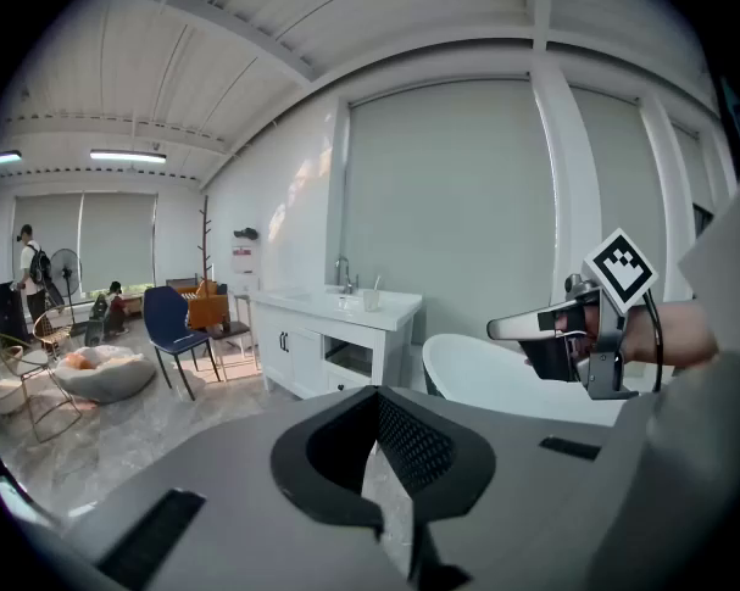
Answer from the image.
Prompt: Find the cup and give the pixel.
Response: 371,301

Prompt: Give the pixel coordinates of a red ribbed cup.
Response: Red ribbed cup not visible.

Prompt: How distant is the surface at 467,363 from the surface at 348,198? Answer in m. Just the number.
Response: 1.530

